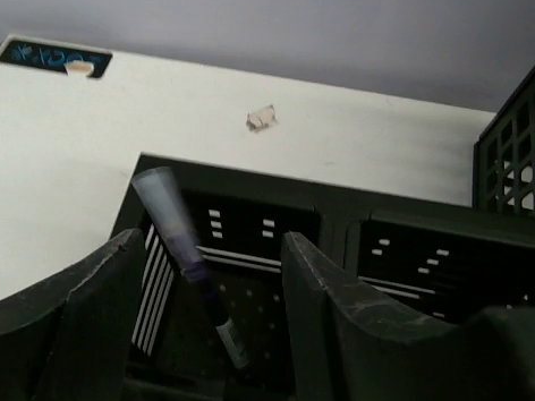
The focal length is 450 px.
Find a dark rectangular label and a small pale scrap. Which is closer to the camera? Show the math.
Dark rectangular label: pixel (52, 58), depth ≈ 42.6 cm
Small pale scrap: pixel (262, 118), depth ≈ 38.0 cm
Comparison: 38.0 < 42.6
Closer: small pale scrap
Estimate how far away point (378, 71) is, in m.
0.38
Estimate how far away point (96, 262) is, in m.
0.11
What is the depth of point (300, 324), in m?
0.11
